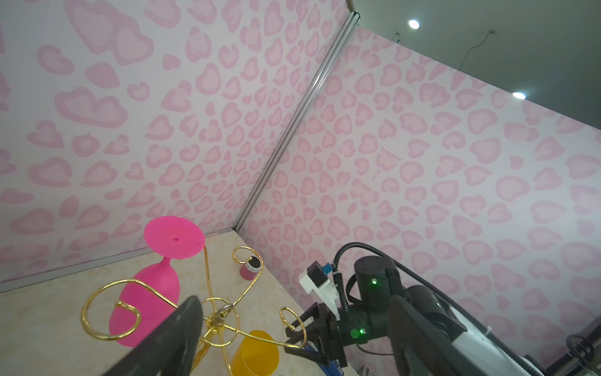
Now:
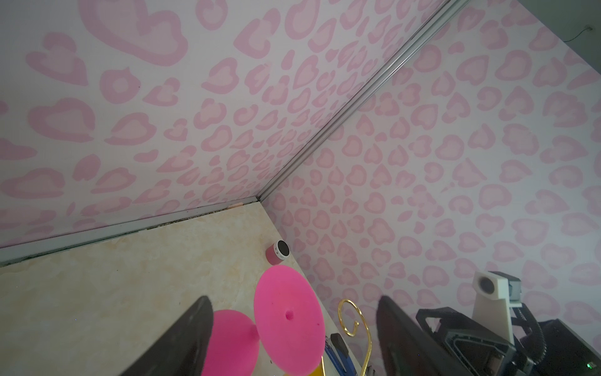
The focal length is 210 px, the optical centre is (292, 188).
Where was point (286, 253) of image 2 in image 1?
[257, 265]
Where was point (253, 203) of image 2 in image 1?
[228, 232]
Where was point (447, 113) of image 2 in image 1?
[358, 118]
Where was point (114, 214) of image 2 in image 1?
[96, 249]
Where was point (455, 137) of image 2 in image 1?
[368, 134]
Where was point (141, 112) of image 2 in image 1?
[103, 161]
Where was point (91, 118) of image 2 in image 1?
[69, 169]
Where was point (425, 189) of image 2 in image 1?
[360, 180]
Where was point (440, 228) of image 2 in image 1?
[381, 210]
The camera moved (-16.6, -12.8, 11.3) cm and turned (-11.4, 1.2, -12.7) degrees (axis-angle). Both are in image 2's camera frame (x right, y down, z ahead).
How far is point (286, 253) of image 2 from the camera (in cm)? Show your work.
Same point in image 1: (257, 265)
Lens distortion: small
With the camera's turn undone = (257, 265) rotated by (11.4, -1.2, 12.7) degrees = (243, 211)
Shift in x = 243 - 286 = -43 px
Pixels from centre = 243 - 292 = -49 px
Depth = (focal length * move right - pixels from centre * move ahead) / shift = (210 * (-16.6) - (-49) * 11.3) / (-43) = (-3486 - (-553.7)) / (-43) = -2932.3 / (-43) = 68.2 cm
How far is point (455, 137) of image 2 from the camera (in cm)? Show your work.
Same point in image 1: (368, 134)
Lens distortion: small
With the camera's turn undone = (368, 134) rotated by (11.4, -1.2, 12.7) degrees = (383, 107)
Shift in x = 383 - 455 = -72 px
Pixels from centre = 383 - 292 = 91 px
Depth = (focal length * move right - pixels from centre * move ahead) / shift = (210 * (-16.6) - 91 * 11.3) / (-72) = (-3486 - 1028.3) / (-72) = -4514.3 / (-72) = 62.7 cm
